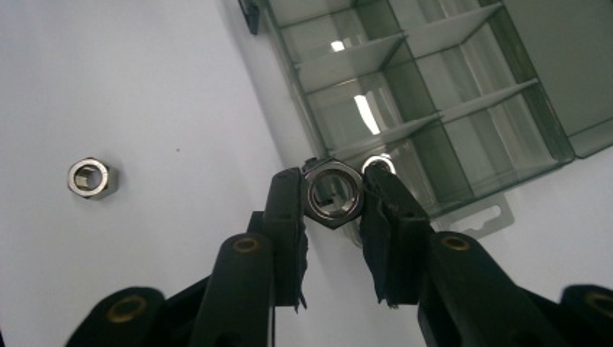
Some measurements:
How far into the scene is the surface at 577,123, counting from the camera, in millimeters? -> around 212 millimeters
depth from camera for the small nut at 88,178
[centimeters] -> around 18.0 centimeters
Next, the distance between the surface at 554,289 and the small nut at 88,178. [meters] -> around 0.295 meters
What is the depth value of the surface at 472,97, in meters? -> around 0.213 meters
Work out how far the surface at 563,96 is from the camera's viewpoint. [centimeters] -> around 21.6 centimeters
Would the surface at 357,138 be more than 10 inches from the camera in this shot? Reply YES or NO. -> NO
